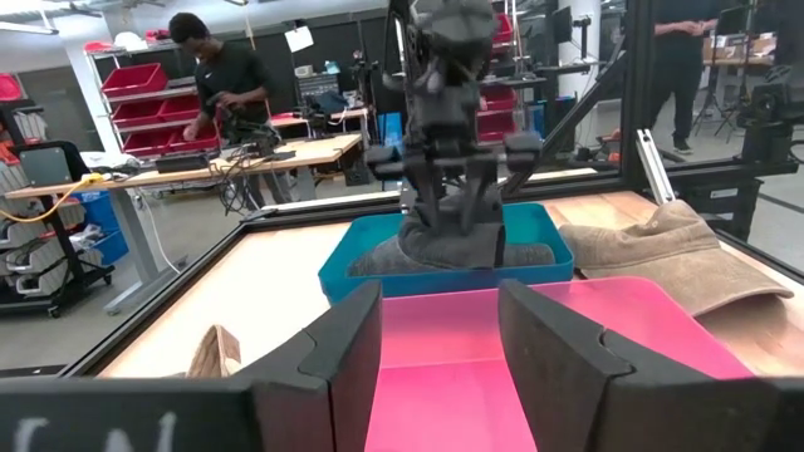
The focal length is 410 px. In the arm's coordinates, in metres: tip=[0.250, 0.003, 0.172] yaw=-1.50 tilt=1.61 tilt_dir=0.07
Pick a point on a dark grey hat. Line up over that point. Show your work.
Dark grey hat: pixel (449, 255)
Where the gripper would land: below the picture
Offset right in the picture ≈ 0.023 m
Offset up in the picture ≈ 0.292 m
Picture right, in the arm's axes = (cos(yaw), sin(yaw)) = (cos(-1.50), sin(-1.50)) = (0.071, -0.997)
Picture up, in the arm's axes = (-sin(yaw), cos(yaw)) = (0.997, 0.071)
Move = offset right × picture right + offset up × picture up = 0.023 × (0.071, -0.997) + 0.292 × (0.997, 0.071) = (0.293, -0.002) m
Goal = tip + move = (0.250, 0.003) + (0.293, -0.002) = (0.543, 0.001) m
Distance to move = √(0.293² + (-0.002)²) = 0.293 m
Already lined up (within 0.02 m)? 0.293 ≥ 0.02, so no
